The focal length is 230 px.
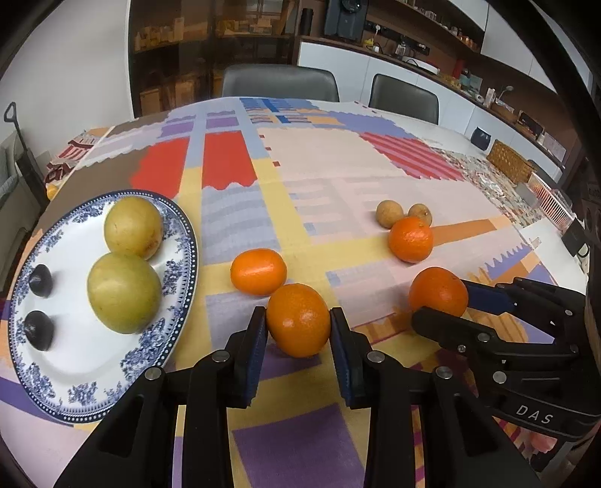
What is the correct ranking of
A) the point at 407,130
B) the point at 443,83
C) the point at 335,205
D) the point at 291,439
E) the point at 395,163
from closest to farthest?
1. the point at 291,439
2. the point at 335,205
3. the point at 395,163
4. the point at 407,130
5. the point at 443,83

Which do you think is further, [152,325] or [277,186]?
[277,186]

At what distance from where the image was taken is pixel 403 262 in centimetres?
18.6

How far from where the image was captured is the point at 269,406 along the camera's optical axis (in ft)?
0.347

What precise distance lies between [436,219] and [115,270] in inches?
12.04

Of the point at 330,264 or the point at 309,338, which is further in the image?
the point at 330,264

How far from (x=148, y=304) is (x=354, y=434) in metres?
0.136

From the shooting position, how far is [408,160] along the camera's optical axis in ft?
1.131

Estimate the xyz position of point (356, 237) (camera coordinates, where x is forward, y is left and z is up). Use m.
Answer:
(0.197, -0.051, 0.016)

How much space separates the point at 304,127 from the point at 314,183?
20.3cm

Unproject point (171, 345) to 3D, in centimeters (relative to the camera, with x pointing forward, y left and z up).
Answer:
(10.6, 7.0, -5.0)

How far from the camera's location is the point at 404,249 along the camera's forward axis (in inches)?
6.72

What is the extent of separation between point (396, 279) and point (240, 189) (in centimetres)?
17.0

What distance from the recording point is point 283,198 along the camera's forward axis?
0.221 meters

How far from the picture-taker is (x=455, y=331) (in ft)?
0.316

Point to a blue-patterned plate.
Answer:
(94, 390)

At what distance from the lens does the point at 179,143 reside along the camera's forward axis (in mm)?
296

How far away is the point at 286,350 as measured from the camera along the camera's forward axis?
0.354 feet
